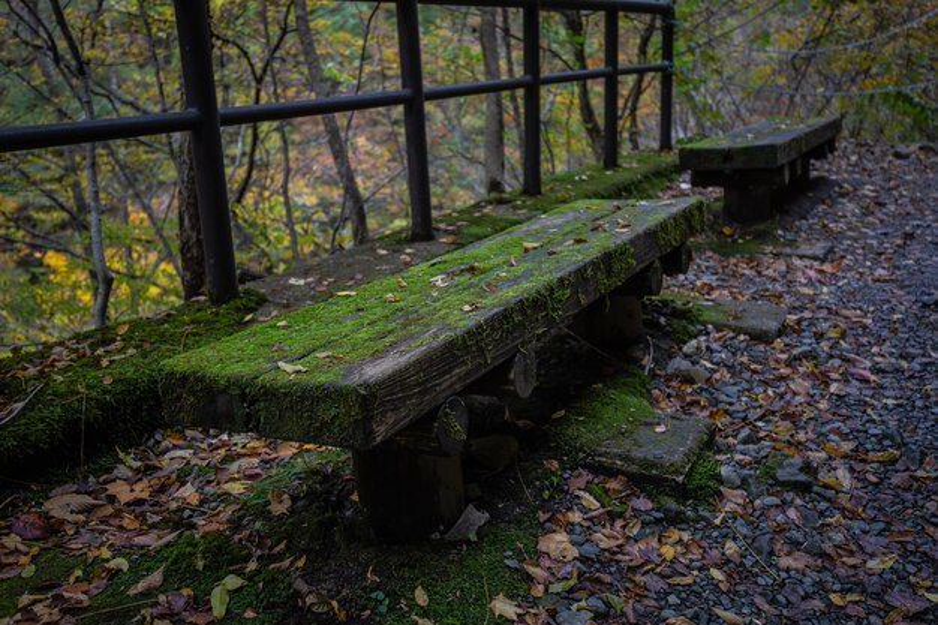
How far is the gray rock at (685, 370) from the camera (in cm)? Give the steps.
Edge pixels: (667, 364), (709, 378)
True size ≈ 19.1 cm
Size in the image = √((709 - 667)² + (378 - 364)²) = 44 px
Focal length ≈ 800 px
Distance from the camera = focal length × true size / size in the image = 800 × 19.1 / 44 = 347.3 cm
